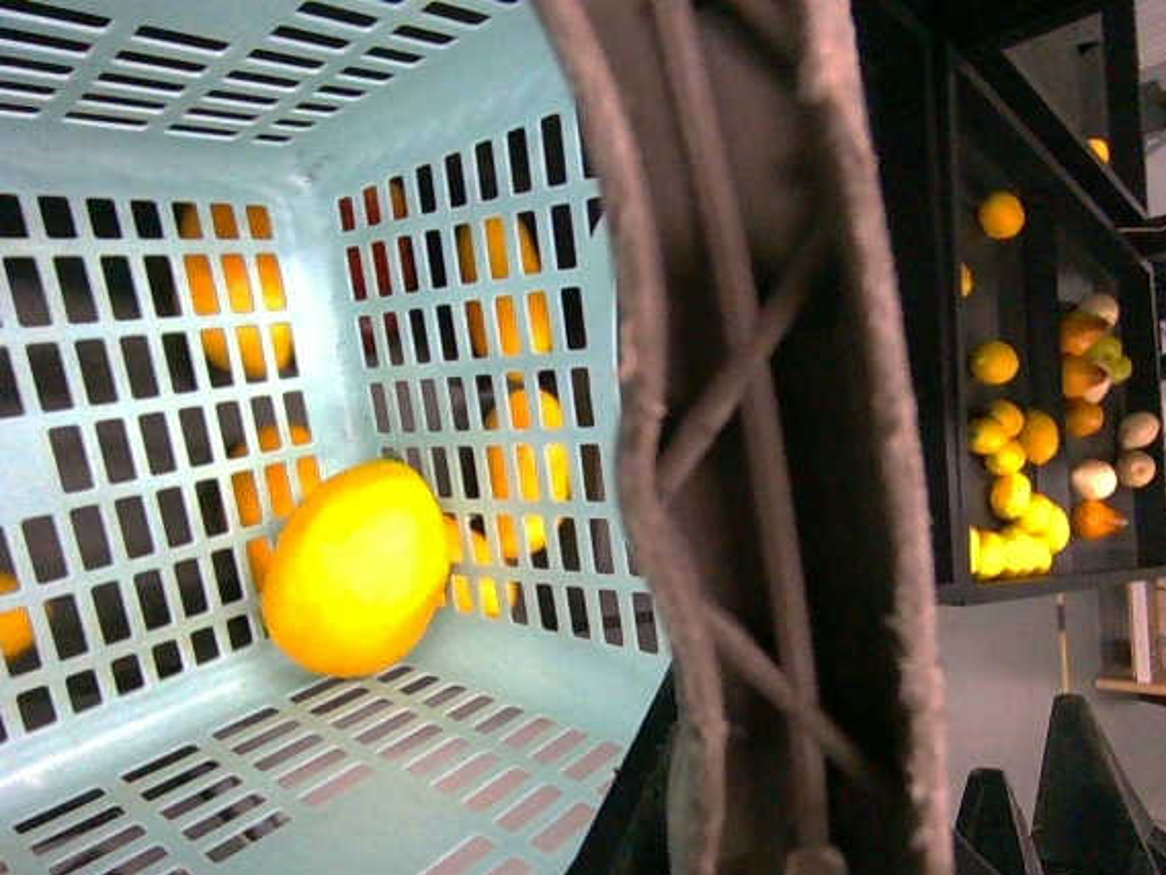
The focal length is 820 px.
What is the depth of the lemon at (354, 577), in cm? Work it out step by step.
Physical span: about 8.1 cm
Opposite edges: (296, 663), (422, 478)
Span in the image = sqrt((422 - 296)^2 + (663 - 478)^2) = 224 px
Distance from the camera = focal length * physical span / span in the image = 820 * 8.1 / 224 = 29.7 cm
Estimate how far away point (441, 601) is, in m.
0.334
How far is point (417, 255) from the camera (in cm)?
29.1
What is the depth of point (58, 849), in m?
0.240
